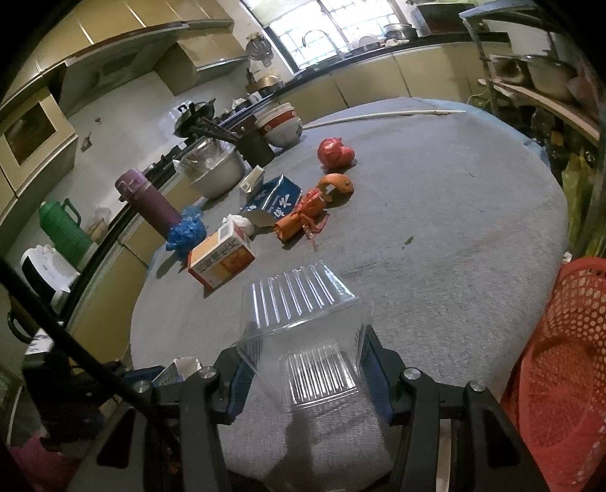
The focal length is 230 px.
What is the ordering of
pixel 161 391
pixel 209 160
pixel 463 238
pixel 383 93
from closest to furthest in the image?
pixel 161 391 → pixel 463 238 → pixel 209 160 → pixel 383 93

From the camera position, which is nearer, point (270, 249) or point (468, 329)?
point (468, 329)

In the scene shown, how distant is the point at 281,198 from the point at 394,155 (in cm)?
17.4

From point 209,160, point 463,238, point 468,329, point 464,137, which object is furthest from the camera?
point 209,160

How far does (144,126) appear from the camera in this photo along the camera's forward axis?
1025 mm

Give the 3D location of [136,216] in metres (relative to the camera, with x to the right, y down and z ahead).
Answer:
(-0.569, -0.169, 0.614)

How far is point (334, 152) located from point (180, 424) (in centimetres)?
34.7

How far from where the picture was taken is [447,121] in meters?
0.286

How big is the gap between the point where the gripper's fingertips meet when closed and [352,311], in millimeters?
50

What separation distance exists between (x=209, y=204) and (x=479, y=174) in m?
0.633

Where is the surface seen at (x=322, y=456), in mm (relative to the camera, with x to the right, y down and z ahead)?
(10, 121, 112)

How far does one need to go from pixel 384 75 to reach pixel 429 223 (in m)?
1.445

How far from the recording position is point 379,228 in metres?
0.217

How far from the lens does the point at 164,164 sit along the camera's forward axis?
2.882 ft

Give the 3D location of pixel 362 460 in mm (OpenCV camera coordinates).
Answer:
(34, 117, 101)

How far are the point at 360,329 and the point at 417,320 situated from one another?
7.6 cm

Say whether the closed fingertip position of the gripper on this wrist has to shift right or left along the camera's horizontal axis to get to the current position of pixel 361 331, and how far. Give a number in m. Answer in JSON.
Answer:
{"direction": "right", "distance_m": 0.021}

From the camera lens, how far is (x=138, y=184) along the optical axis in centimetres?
35.3

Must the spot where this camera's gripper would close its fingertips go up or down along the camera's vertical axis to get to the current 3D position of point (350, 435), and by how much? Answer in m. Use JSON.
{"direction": "down", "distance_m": 0.068}

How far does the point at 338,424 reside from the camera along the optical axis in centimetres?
12.3

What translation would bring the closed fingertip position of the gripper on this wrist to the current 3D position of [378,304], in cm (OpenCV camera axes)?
(5.3, -0.8, 3.8)

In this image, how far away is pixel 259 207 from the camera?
0.300 m

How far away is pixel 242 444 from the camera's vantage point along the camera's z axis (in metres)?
0.139

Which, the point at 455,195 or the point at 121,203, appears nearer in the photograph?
the point at 455,195

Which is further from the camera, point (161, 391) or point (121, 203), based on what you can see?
point (121, 203)

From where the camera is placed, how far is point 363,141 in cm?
37.4

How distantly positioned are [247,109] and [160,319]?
1.258 metres
